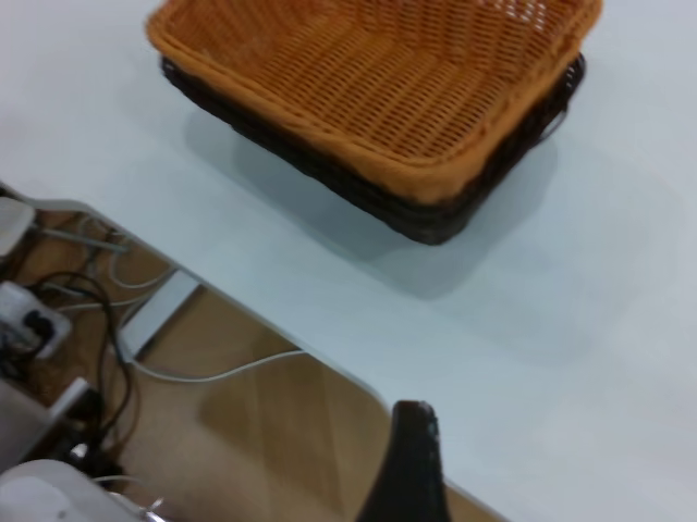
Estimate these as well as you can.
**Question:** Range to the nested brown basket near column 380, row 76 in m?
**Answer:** Approx. 0.573 m

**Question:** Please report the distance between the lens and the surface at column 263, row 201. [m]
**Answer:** Approx. 0.584 m

